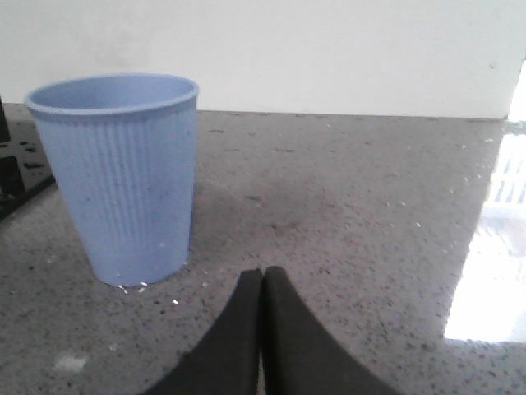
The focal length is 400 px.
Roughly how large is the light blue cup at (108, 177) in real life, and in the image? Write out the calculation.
Real size: about 12.3 cm
Endpoints: (104, 281), (112, 75)
Size in the image = sqrt((112 - 104)^2 + (281 - 75)^2) = 206 px
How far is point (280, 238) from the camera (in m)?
0.27
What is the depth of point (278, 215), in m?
0.30
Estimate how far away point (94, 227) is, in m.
0.21
